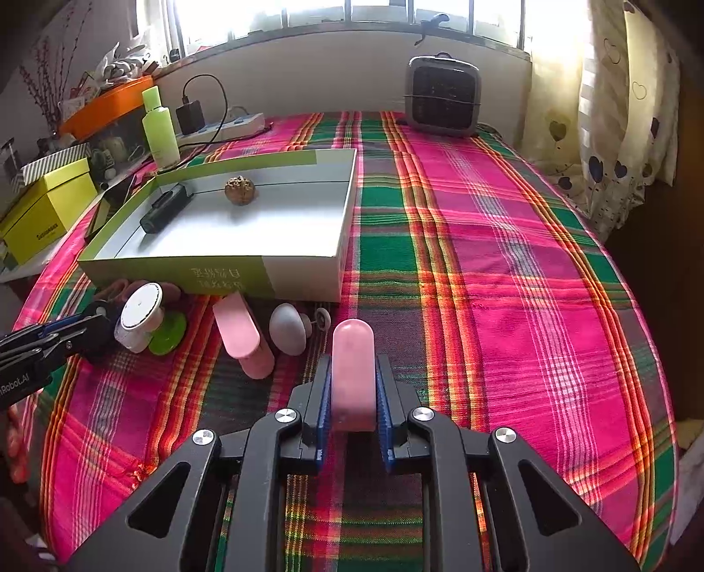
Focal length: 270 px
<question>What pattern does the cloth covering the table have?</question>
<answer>It has a bright plaid pattern in pink, green, yellow, red and black.</answer>
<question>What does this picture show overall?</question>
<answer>A black gripper holds a pink oblong object over a table with a colourful plaid cloth, with a shallow open box and several small items nearby, and a window and curtain behind.</answer>
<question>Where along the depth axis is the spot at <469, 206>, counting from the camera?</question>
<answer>218mm</answer>
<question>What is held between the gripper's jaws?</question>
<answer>A pink, rounded oblong object</answer>
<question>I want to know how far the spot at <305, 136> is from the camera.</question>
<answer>363mm</answer>
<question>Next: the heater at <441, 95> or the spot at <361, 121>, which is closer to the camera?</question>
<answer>the heater at <441, 95></answer>
